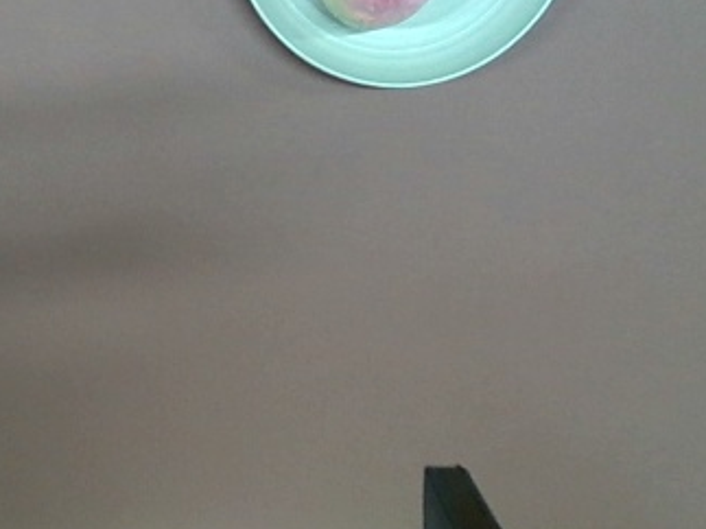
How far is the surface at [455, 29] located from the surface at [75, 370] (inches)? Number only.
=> 14.7
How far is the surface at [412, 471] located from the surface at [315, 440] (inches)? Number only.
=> 3.2
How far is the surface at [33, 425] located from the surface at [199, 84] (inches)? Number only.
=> 11.7
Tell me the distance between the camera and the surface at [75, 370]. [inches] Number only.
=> 24.9
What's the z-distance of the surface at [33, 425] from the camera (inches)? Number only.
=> 25.4
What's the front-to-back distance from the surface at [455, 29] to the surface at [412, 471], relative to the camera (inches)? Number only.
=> 5.2
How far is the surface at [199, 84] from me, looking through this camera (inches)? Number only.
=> 22.3
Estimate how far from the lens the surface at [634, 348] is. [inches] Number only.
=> 26.9
